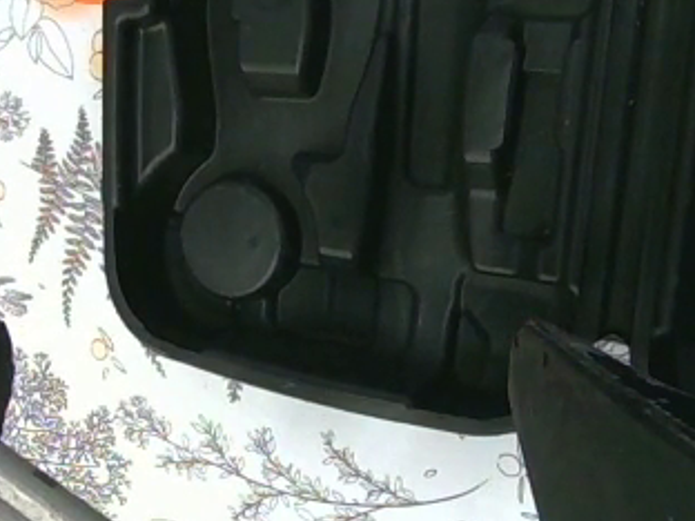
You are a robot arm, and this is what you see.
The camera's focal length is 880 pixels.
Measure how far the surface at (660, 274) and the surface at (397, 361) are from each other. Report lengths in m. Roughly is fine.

0.08 m

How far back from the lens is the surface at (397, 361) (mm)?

251 mm

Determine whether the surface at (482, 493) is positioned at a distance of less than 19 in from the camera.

Yes

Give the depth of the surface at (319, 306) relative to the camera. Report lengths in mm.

264 mm

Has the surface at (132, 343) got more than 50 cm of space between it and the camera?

No

